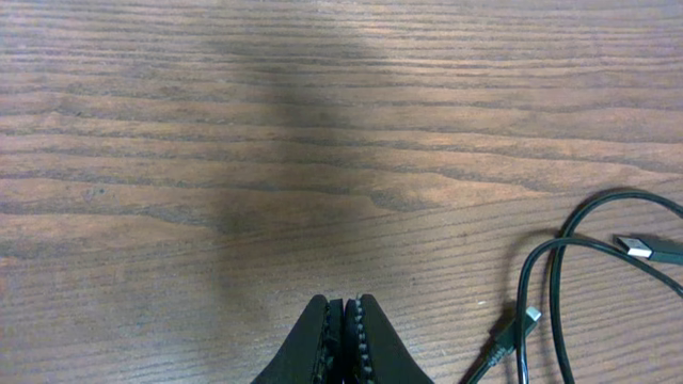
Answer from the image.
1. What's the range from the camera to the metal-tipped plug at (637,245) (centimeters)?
Approx. 19.9 centimeters
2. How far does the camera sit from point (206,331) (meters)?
Approx. 0.154 meters
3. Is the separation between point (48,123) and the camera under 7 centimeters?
No
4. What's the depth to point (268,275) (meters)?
Approx. 0.164 meters
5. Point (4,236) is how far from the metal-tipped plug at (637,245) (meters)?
Approx. 0.322 meters
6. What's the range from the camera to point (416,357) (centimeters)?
Approx. 16.7 centimeters
